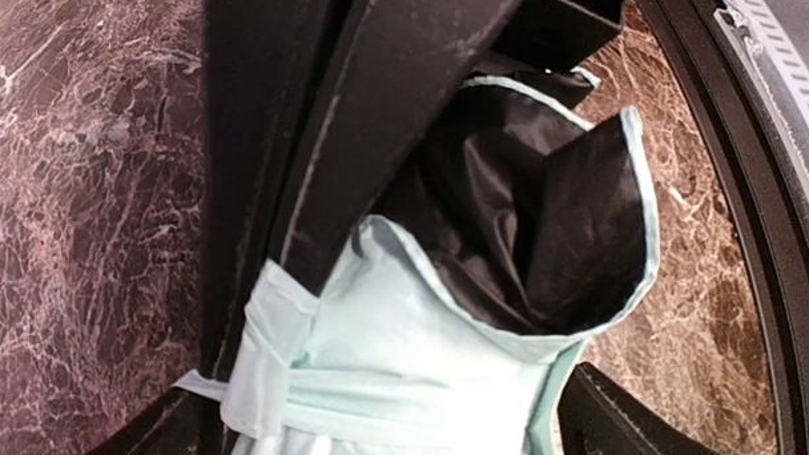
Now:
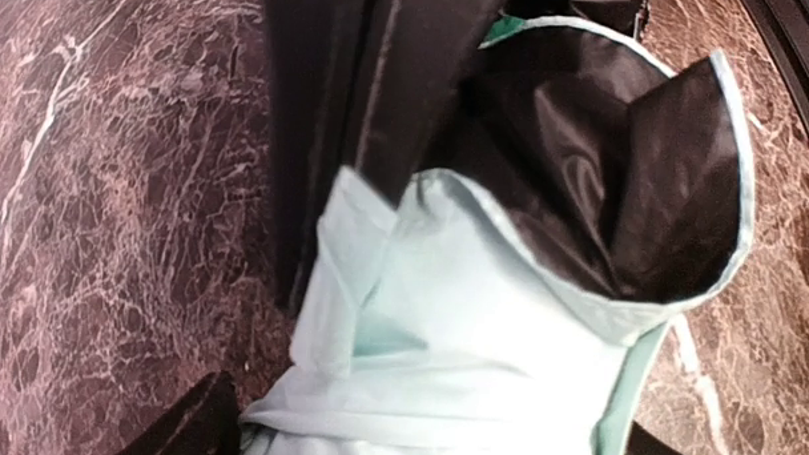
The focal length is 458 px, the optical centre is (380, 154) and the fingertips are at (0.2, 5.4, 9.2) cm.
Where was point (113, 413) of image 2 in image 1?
out of view
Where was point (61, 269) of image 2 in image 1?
out of view
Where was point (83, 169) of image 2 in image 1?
[9, 214]
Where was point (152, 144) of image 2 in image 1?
[78, 195]
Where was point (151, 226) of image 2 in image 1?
[76, 283]
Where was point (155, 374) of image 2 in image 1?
[84, 431]
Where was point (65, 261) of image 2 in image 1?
out of view
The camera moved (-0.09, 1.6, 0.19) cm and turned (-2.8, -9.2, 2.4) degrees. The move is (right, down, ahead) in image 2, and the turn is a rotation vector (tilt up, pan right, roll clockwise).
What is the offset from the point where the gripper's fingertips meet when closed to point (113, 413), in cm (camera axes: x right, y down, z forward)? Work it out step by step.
Match in image 1: out of view, so can't triangulate
Estimated depth ≈ 11.1 cm
Right of the camera ≈ -8.4 cm
Down from the camera ≈ 8.1 cm
From the fingertips = (right, down, depth) − fingertips = (-8.4, 8.1, 11.1) − (0.2, 5.4, 9.2) = (-8.6, 2.7, 1.9) cm
Between the fingers? no
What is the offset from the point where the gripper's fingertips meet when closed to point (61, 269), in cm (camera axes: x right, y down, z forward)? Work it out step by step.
Match in image 1: out of view, so can't triangulate
Estimated depth ≈ 13.8 cm
Right of the camera ≈ -11.9 cm
Down from the camera ≈ 4.3 cm
From the fingertips = (right, down, depth) − fingertips = (-11.9, 4.3, 13.8) − (0.2, 5.4, 9.2) = (-12.1, -1.1, 4.6) cm
Between the fingers? no
